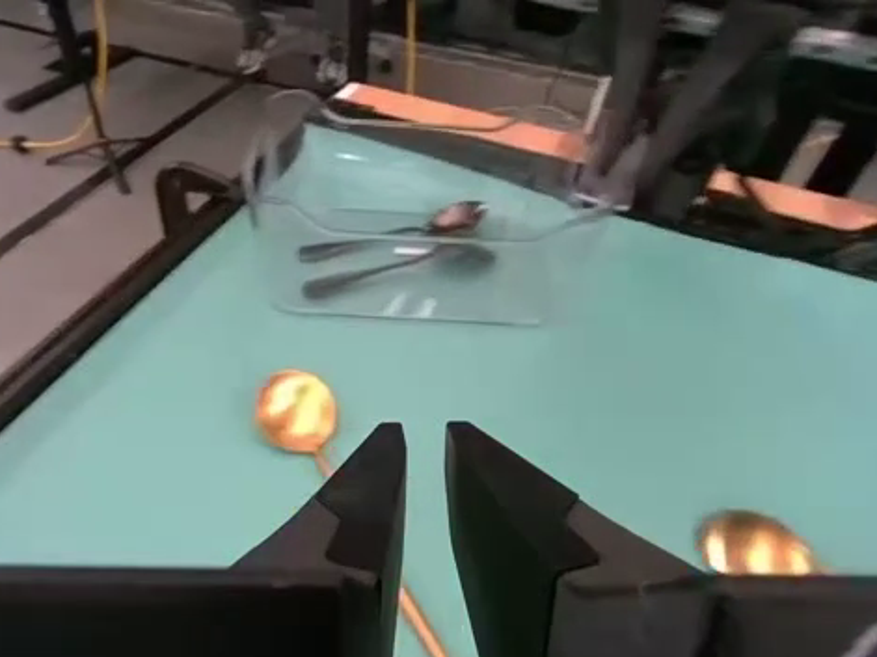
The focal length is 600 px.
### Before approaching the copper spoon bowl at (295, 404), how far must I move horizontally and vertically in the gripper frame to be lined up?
left: 5.5 cm, down: 11.1 cm

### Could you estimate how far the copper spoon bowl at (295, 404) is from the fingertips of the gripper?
27.5 cm

